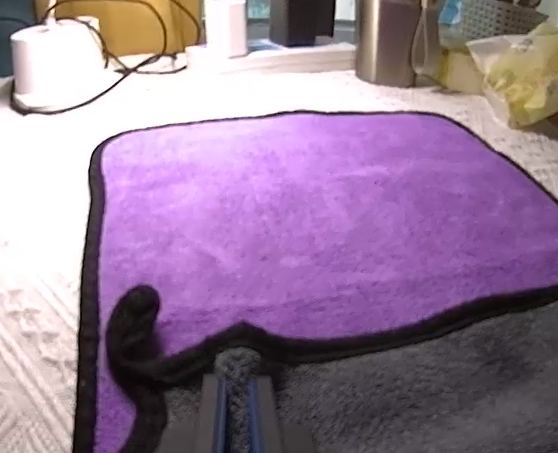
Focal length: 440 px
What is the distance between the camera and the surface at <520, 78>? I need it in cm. 37.1 cm.
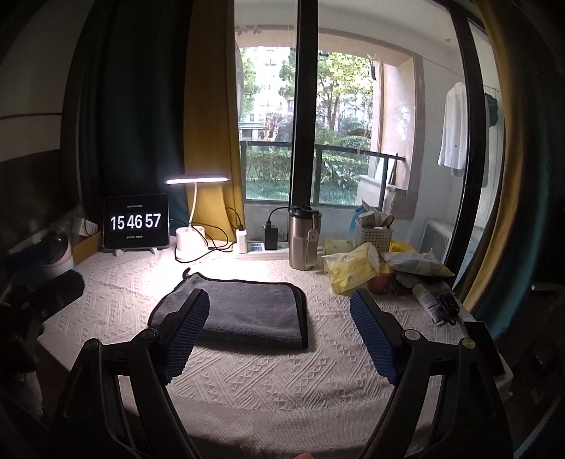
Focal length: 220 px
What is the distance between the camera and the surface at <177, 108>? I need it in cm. 52.7 cm.
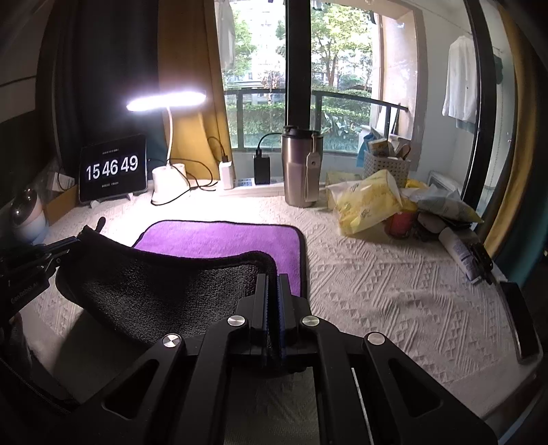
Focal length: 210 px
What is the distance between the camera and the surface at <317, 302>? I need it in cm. 23.7 cm.
